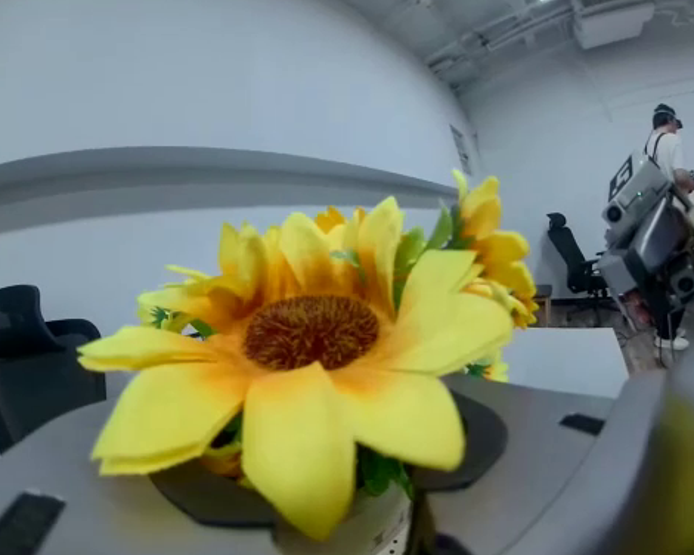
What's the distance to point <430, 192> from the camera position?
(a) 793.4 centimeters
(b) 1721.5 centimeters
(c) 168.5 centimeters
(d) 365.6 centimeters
c
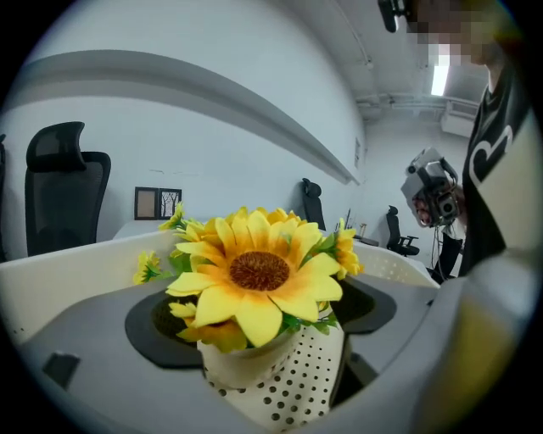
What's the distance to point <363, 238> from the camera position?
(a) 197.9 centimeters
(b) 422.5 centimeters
a
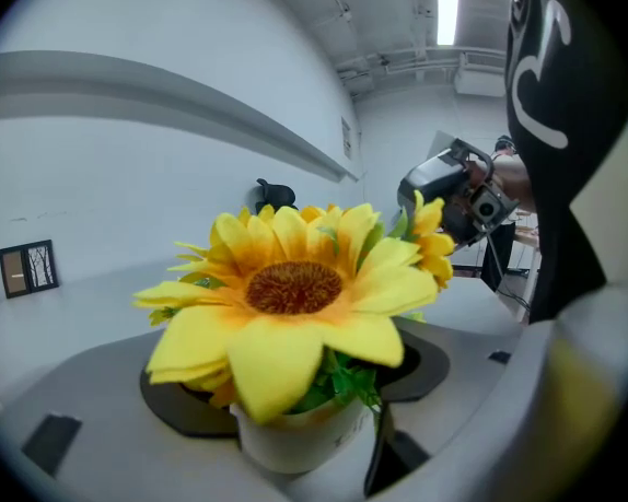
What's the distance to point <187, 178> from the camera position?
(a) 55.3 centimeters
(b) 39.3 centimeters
a
